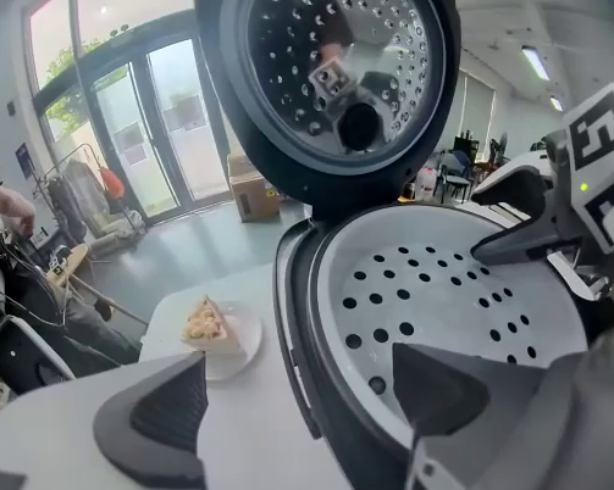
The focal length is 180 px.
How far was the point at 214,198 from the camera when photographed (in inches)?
101.23

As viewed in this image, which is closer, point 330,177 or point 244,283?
point 330,177

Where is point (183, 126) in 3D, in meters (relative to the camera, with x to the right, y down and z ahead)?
(-1.587, -1.590, 1.918)

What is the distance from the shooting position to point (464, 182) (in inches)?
96.61

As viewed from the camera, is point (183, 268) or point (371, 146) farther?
point (183, 268)

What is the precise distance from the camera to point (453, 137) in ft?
10.209

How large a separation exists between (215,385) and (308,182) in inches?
12.13

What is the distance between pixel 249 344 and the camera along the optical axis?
26.7 cm

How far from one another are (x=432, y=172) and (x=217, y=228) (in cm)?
301.7

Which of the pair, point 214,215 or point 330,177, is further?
point 214,215

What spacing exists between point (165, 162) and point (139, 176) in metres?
0.444

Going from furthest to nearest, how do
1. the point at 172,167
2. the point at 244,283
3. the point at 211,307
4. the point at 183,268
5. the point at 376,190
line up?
the point at 172,167 > the point at 183,268 > the point at 244,283 > the point at 211,307 > the point at 376,190

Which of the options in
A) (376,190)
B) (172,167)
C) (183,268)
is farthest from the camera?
(172,167)

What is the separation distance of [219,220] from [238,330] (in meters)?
2.248

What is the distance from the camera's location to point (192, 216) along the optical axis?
242.0 centimetres

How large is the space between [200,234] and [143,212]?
50.36 inches

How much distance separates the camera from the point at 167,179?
2.169 m

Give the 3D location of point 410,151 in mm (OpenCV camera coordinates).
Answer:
(118, -108, 185)

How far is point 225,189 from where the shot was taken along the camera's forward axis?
260.9 centimetres

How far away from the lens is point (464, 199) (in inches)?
109.61

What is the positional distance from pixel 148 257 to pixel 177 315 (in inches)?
85.58

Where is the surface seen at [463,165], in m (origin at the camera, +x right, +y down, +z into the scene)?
(2.750, -1.450, 2.588)

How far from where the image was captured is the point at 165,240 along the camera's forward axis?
79.76 inches
